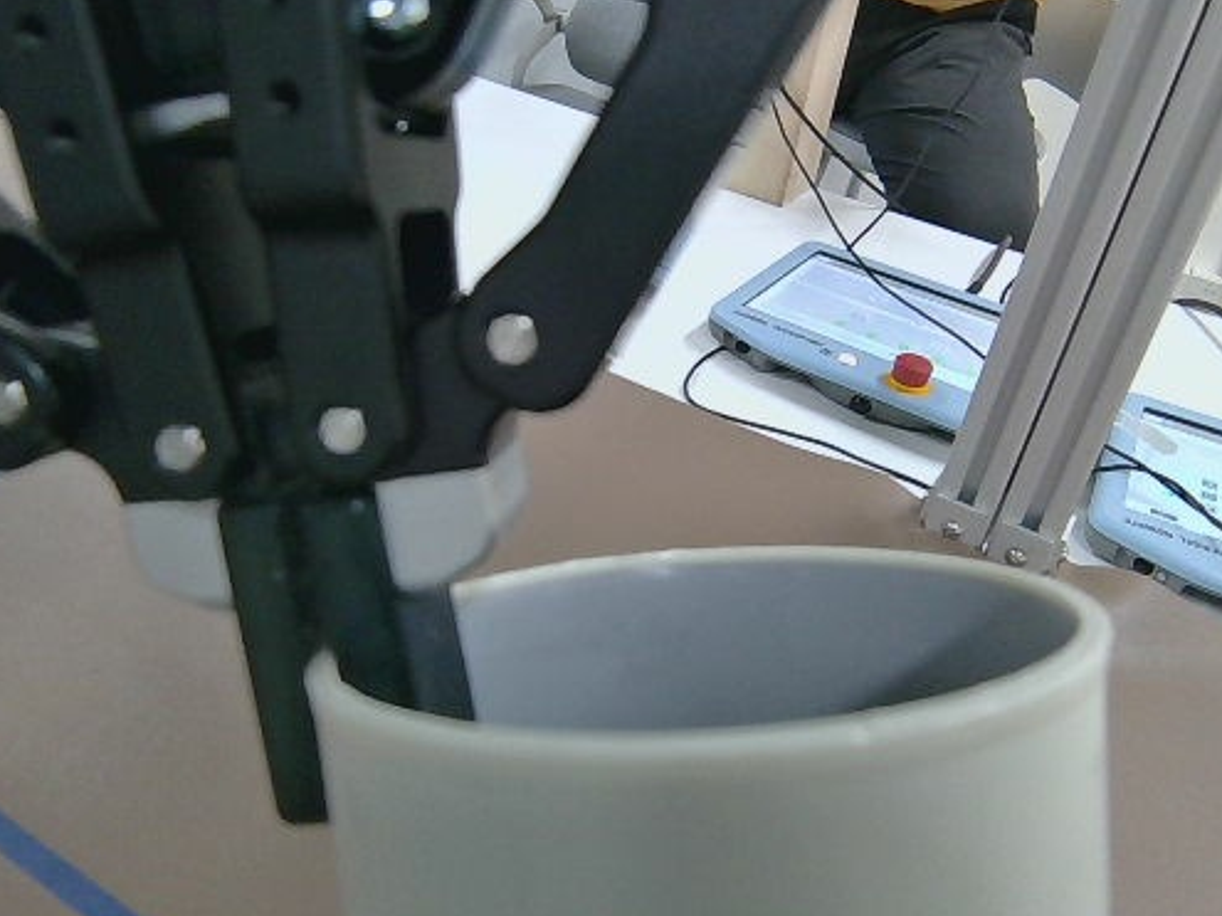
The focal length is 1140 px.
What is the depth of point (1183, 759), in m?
0.474
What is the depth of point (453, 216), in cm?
13.0
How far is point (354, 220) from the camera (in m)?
0.114
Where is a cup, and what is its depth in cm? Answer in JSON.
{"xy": [768, 798], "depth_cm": 9.9}
